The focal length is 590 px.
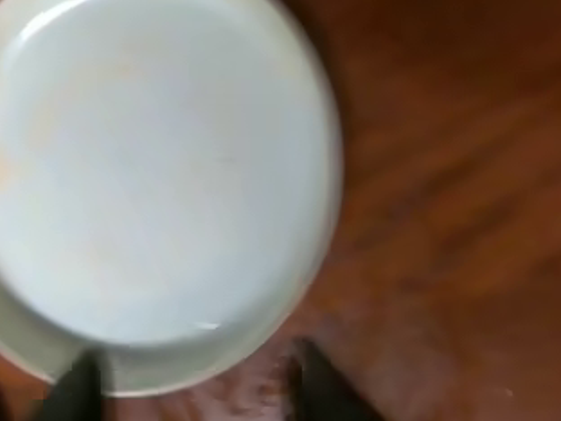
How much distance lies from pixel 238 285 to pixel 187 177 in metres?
0.05

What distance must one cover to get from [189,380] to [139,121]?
10.7 cm

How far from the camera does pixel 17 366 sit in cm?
25.7

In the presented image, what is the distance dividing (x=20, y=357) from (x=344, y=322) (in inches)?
5.43

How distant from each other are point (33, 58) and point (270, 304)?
0.498ft

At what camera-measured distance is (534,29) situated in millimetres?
221

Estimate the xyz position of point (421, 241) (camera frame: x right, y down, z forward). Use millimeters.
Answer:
(51, 11, 228)

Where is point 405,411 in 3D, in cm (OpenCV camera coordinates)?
(4.4, 7.3, 22.9)

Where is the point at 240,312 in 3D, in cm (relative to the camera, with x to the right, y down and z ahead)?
(-1.7, 4.0, 23.7)

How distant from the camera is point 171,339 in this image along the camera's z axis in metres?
0.24

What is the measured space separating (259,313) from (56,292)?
0.09 m

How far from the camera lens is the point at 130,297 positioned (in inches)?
9.71

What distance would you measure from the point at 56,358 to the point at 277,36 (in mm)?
164

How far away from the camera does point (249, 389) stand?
0.785ft

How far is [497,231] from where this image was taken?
224 mm

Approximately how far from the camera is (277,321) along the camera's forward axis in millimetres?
226

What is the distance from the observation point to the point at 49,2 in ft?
0.79

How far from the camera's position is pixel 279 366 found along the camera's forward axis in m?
0.24
